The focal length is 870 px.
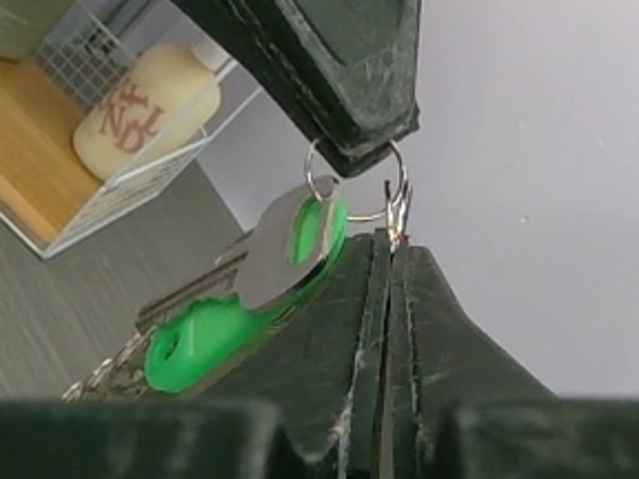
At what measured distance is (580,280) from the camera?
77.4cm

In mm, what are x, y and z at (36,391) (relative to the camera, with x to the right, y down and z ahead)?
(-174, 93, 570)

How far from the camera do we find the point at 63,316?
0.634m

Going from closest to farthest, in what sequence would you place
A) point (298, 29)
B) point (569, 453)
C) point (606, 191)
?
point (569, 453) < point (298, 29) < point (606, 191)

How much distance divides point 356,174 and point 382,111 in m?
0.013

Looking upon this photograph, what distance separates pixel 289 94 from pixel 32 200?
1.857 ft

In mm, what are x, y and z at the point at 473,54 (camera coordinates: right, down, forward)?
(149, -179, 819)

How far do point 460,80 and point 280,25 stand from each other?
0.707m

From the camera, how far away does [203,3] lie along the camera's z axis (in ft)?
0.525

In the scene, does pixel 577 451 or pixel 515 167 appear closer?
pixel 577 451

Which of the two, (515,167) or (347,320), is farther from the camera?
(515,167)

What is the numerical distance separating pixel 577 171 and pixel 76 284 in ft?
1.435

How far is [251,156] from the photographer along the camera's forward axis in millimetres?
945

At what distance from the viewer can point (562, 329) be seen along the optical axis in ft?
2.565

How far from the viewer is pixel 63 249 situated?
684mm

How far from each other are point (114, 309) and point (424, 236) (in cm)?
31.1

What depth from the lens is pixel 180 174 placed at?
91.2 cm

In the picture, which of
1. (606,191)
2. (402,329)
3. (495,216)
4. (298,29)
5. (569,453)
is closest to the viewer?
(569,453)

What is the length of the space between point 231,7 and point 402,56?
0.104 ft

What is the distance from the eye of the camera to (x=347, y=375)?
87 millimetres

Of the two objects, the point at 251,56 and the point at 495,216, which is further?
the point at 495,216

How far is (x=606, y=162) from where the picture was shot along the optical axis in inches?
29.95

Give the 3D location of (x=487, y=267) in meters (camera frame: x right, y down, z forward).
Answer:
(0.159, 0.025, 0.817)
